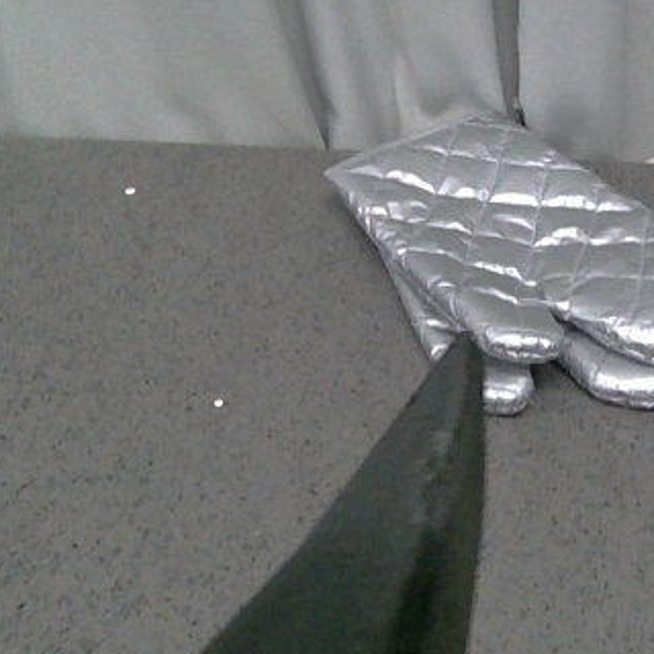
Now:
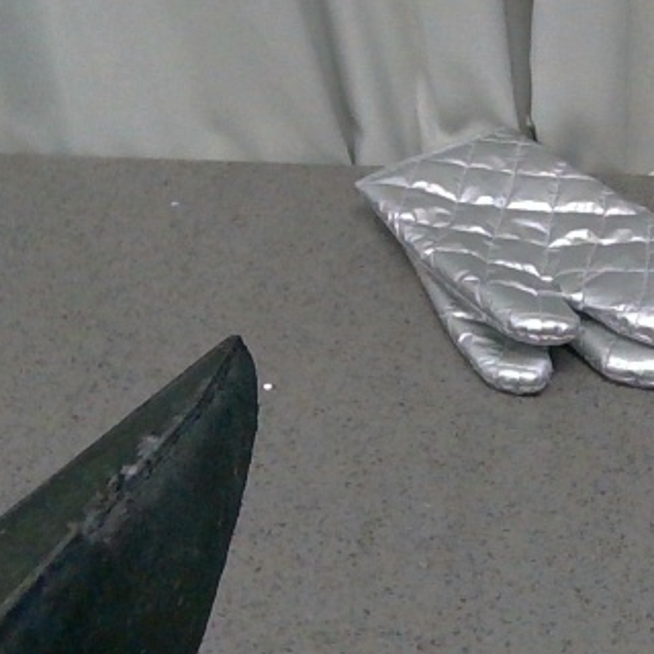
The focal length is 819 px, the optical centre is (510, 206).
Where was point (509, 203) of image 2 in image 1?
[492, 196]
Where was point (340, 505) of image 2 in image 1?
[291, 545]
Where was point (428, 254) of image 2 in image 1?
[400, 254]
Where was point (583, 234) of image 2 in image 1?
[572, 232]
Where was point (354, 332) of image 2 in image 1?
[318, 339]
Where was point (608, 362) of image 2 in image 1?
[595, 380]
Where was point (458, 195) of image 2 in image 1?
[437, 186]
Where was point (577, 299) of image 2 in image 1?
[563, 308]
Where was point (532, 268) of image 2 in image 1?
[514, 271]
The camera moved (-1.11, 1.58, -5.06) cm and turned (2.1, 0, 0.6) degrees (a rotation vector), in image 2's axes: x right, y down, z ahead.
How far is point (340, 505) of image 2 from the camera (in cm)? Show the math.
Match in image 1: (291, 545)
Lens distortion: small
Corrected for the turn = (291, 545) rotated by (-2.1, 0, -0.6) degrees = (291, 583)
Shift in y = 583 - 505 = 78 px
Pixels from centre = 583 - 206 = 377 px
Depth = (focal length × move down - pixels from centre × move ahead) / shift = (819 × 1.58 - 377 × (-5.06)) / 78 = (1294.02 - (-1907.62)) / 78 = 3201.64 / 78 = 41.0 cm
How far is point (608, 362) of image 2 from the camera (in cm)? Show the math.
Match in image 1: (595, 380)
Lens distortion: small
Corrected for the turn = (595, 380) rotated by (-2.1, 0, -0.6) degrees = (598, 411)
Shift in y = 411 - 362 = 49 px
Pixels from centre = 411 - 206 = 205 px
Depth = (focal length × move down - pixels from centre × move ahead) / shift = (819 × 1.58 - 205 × (-5.06)) / 49 = (1294.02 - (-1037.3)) / 49 = 2331.32 / 49 = 47.6 cm
